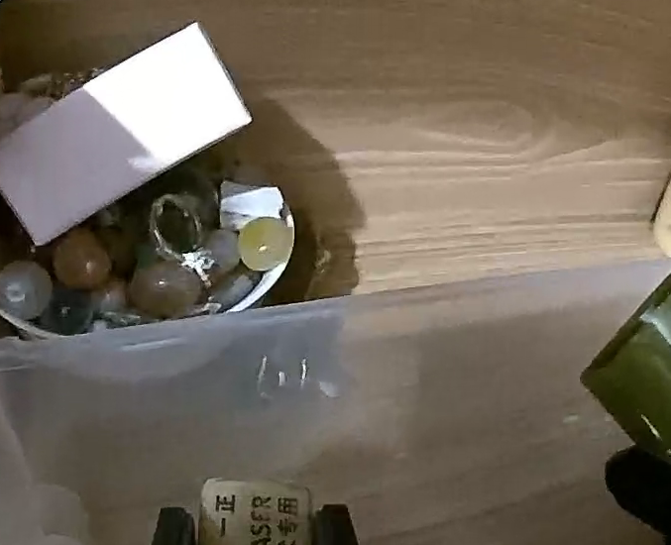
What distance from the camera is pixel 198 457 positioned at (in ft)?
0.564

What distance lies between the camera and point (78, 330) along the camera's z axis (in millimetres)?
161

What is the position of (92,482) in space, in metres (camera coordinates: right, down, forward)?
(-0.069, 0.059, 0.157)

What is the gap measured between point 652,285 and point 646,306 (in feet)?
0.277

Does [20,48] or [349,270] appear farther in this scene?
[349,270]

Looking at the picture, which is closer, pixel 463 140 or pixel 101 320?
pixel 101 320

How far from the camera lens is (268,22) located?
223 mm

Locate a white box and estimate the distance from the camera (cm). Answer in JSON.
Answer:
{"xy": [119, 129], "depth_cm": 15.5}

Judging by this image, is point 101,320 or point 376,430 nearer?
point 101,320

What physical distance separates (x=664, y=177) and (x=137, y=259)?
0.331 metres

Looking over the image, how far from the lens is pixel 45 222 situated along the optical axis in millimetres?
158

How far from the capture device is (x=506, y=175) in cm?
31.2

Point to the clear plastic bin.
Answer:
(159,367)

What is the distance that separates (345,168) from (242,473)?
0.148 meters

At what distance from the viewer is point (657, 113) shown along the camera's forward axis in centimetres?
31.7

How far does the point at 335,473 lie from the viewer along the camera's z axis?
0.630ft

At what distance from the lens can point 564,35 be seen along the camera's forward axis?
10.52 inches

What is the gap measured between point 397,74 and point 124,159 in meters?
0.140

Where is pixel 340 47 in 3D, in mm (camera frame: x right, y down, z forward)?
(4, -93, 239)
